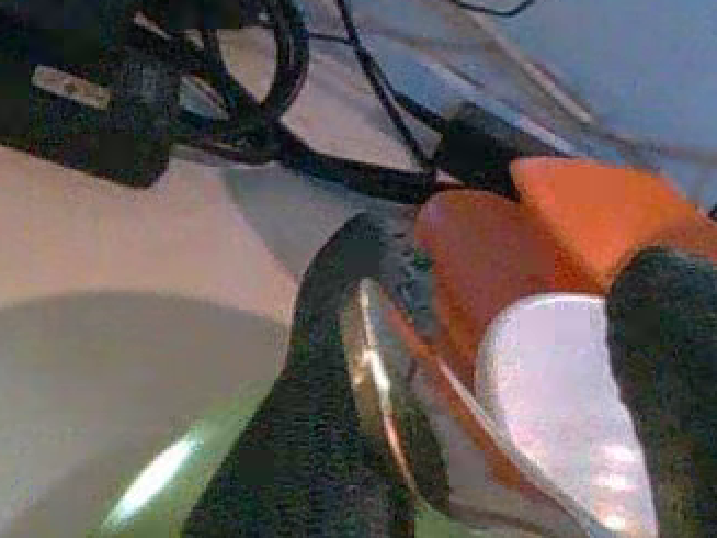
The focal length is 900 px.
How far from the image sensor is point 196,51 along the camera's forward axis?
429 millimetres

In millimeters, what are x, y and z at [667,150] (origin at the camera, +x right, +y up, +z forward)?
(185, 70, 512)

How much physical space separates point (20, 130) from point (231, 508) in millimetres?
280

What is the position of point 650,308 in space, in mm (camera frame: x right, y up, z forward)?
(29, -4, 86)

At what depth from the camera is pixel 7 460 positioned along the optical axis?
0.679 ft

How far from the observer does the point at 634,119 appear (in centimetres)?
51.6

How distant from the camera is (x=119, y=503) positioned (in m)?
0.199

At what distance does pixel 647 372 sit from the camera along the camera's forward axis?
3.22 inches

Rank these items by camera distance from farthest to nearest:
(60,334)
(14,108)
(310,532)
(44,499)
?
(14,108)
(60,334)
(44,499)
(310,532)

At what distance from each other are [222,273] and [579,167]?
0.579 ft

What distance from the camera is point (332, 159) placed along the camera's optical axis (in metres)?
0.415

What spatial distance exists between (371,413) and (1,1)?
27.2 cm

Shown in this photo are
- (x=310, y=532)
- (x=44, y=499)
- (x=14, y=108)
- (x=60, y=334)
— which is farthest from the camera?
(x=14, y=108)

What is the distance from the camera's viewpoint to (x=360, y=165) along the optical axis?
0.421 metres

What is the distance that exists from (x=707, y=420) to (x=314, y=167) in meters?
0.347

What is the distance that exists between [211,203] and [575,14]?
10.76 inches

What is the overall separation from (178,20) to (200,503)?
40.3 centimetres

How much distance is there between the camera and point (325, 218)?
385 mm

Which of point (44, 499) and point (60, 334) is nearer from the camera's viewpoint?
point (44, 499)

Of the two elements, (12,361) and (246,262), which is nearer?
(12,361)

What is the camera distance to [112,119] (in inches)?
12.74

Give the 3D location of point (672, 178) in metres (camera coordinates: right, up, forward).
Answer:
(0.188, 0.053, 0.513)

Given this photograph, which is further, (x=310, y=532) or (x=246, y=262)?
(x=246, y=262)
